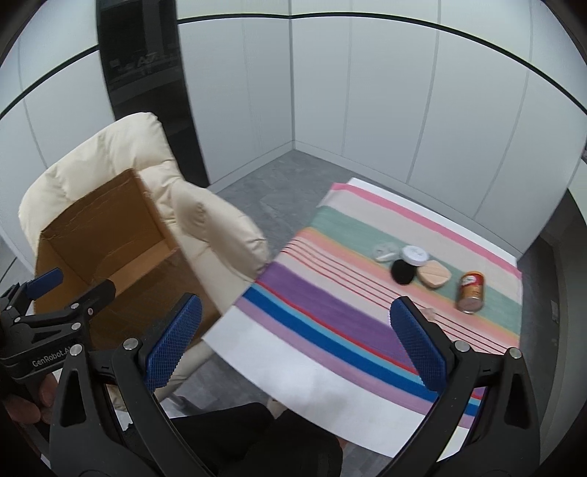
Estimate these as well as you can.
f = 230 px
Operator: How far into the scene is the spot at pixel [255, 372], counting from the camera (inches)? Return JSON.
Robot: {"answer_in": 11}
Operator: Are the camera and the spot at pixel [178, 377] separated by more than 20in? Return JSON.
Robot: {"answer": false}
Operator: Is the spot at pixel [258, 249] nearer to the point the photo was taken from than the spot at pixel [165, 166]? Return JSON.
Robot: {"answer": true}
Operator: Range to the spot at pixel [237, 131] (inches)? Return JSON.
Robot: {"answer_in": 47}
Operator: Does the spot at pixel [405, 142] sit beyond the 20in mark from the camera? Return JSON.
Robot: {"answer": true}
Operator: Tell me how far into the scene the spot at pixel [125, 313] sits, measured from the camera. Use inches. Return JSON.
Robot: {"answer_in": 8}
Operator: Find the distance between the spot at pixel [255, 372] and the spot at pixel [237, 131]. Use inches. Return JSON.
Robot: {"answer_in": 49}
